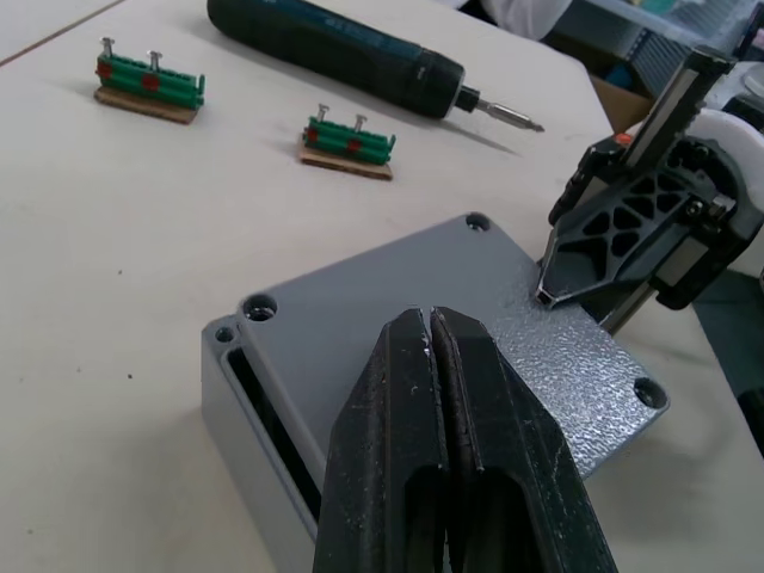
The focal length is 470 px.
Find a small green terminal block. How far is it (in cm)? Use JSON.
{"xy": [332, 137], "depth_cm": 24.6}
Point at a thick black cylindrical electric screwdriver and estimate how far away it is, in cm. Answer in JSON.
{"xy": [299, 32], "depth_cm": 29.5}
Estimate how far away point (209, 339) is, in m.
0.11
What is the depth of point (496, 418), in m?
0.06
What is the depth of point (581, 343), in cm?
11.7
